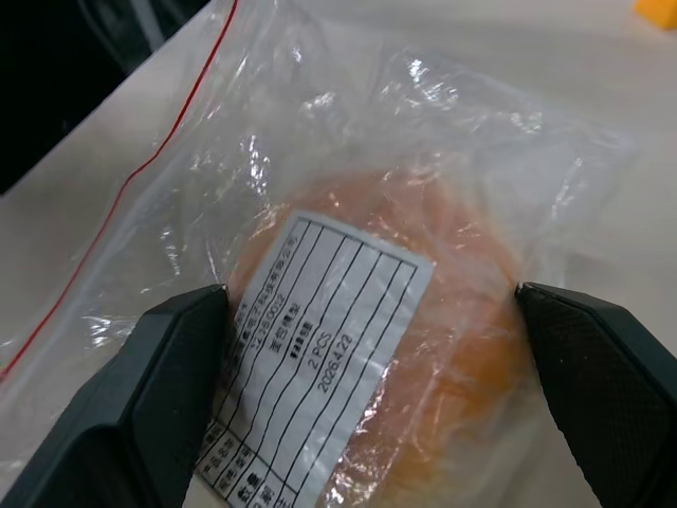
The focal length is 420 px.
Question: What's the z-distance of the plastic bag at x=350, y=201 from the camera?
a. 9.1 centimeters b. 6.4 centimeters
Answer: a

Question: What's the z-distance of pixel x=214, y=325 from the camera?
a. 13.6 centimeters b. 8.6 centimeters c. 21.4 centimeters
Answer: b

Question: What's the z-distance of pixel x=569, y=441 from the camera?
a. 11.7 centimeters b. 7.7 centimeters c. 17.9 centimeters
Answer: b

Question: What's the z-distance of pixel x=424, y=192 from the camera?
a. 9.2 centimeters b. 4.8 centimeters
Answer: a

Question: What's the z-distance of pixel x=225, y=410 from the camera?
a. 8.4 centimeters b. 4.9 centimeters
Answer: a

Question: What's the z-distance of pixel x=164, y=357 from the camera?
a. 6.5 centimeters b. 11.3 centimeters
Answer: a

